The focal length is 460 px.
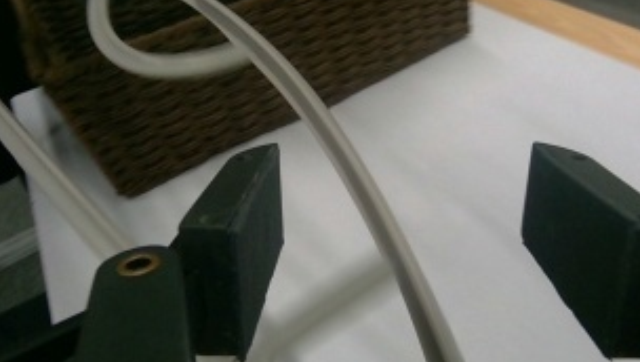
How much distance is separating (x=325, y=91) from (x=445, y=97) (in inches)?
4.27

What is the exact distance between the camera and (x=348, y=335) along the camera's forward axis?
272 mm

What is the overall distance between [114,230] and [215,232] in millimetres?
320

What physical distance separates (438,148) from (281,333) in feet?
0.605

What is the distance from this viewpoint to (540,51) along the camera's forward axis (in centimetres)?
42.3

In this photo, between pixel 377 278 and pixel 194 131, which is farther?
pixel 194 131

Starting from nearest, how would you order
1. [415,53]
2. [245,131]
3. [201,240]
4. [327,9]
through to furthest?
[201,240]
[327,9]
[245,131]
[415,53]

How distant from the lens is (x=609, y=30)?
451 mm

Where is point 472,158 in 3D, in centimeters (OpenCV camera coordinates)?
(11.8, -1.7, 34.5)

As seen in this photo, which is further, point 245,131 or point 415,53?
point 415,53

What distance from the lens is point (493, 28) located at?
46.3 centimetres

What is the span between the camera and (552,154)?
0.089 meters

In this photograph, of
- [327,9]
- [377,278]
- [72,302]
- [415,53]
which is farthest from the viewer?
[415,53]

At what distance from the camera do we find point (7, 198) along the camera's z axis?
144.2 cm

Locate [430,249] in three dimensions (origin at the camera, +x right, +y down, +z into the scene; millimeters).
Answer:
(73, 45, 299)

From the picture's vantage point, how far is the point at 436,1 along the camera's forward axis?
41.3 centimetres

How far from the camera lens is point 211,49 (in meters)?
0.344

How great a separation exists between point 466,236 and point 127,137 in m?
0.256

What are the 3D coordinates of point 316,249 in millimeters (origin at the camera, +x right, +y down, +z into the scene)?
(-1, 46, 318)

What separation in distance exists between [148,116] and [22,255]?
3.953 ft

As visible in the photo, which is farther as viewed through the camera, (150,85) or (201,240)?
(150,85)

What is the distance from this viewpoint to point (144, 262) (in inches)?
2.79

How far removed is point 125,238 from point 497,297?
10.36 inches
